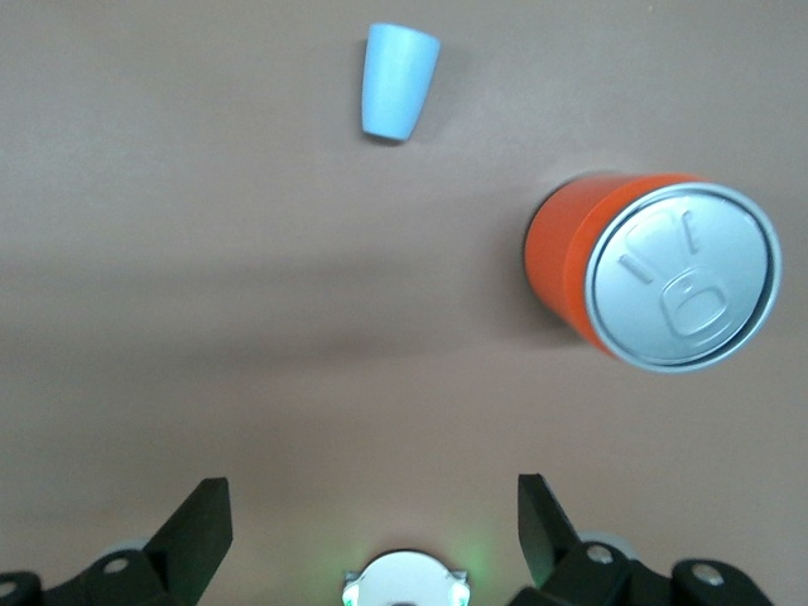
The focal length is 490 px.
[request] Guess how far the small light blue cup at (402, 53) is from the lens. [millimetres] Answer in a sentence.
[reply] In this image, the depth of the small light blue cup at (402, 53) is roughly 502 millimetres.
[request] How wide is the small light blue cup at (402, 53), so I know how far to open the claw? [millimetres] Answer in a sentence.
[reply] Edge to edge, the small light blue cup at (402, 53) spans 70 millimetres.
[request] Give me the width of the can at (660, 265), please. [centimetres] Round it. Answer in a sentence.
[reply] The span of the can at (660, 265) from edge to edge is 17 centimetres.
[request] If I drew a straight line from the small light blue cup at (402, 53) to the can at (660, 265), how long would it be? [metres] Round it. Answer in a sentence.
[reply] The small light blue cup at (402, 53) and the can at (660, 265) are 0.33 metres apart.
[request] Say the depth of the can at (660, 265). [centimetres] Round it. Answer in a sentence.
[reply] The can at (660, 265) lies at roughly 42 centimetres from the camera.
